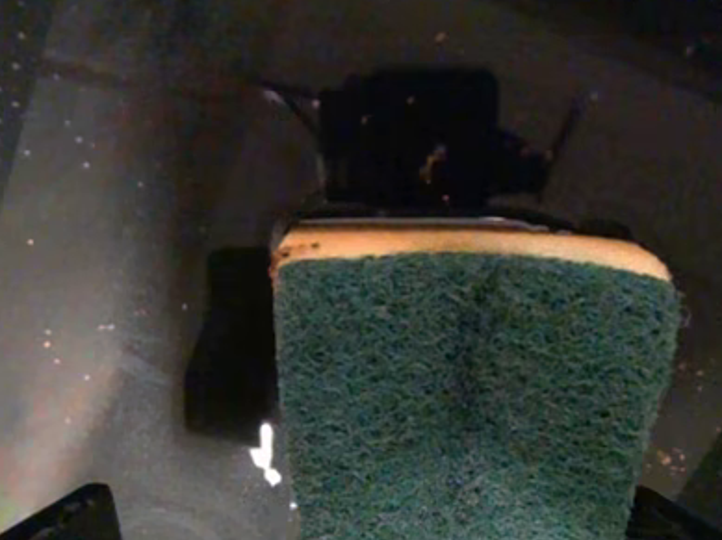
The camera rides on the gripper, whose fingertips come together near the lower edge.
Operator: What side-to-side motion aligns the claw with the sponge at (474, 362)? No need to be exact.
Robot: Right: 15mm
